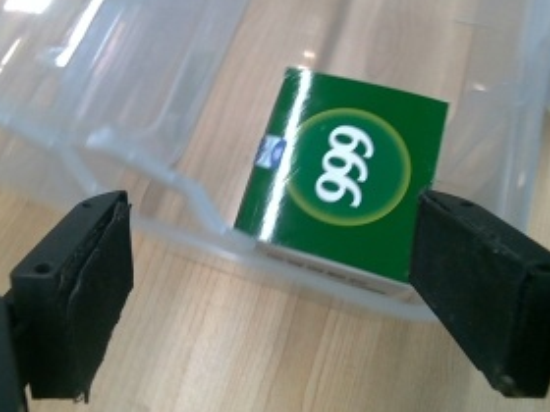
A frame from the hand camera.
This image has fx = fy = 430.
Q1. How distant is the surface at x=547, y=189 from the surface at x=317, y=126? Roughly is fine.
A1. Around 16 centimetres

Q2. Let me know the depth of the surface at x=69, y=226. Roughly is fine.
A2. Around 8 centimetres

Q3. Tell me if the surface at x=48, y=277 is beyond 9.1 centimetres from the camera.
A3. No

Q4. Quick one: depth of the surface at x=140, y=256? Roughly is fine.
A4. Around 26 centimetres

